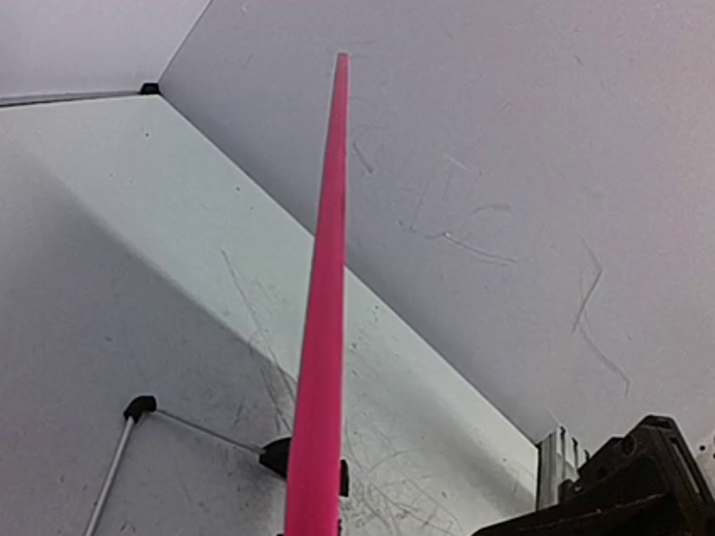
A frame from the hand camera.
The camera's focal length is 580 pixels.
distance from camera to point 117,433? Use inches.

13.2 in.

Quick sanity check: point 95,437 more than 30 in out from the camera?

No.

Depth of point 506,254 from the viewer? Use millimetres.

695 mm.

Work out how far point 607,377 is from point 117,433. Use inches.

23.6 in.

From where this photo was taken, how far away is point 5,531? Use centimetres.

23.9 cm.

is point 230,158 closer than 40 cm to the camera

No.

